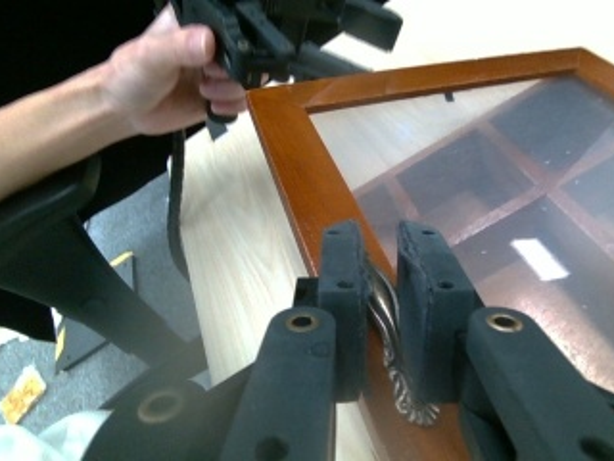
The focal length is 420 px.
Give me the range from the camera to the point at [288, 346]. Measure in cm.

Its depth is about 6.7 cm.

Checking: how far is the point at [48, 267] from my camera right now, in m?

That's 0.422 m.

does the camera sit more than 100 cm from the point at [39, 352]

Yes

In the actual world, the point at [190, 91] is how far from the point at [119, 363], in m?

I get 1.454 m.

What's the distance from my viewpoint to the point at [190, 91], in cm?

About 32.1 cm.

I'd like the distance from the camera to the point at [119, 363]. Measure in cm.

Estimated at 152.5 cm.

